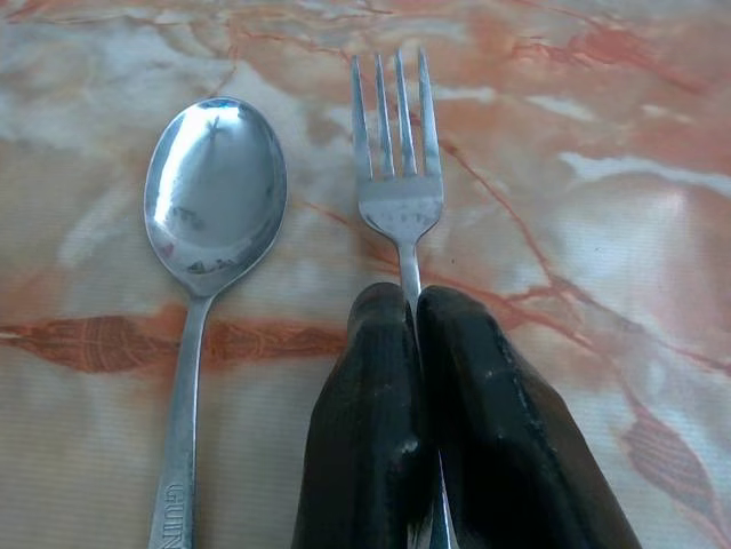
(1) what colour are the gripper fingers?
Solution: The gripper fingers are black.
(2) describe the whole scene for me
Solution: A metal spoon and a metal fork lie side by side on a marble-patterned surface, with the spoon on the left. Two dark gripper fingers reach in from the bottom, one on either side of the fork's handle.
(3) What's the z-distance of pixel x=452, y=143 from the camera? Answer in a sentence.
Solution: The photo places pixel x=452, y=143 at a depth of 16.4 centimetres.
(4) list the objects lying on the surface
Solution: a spoon and a fork
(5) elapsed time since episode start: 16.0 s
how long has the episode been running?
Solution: 16.0 s
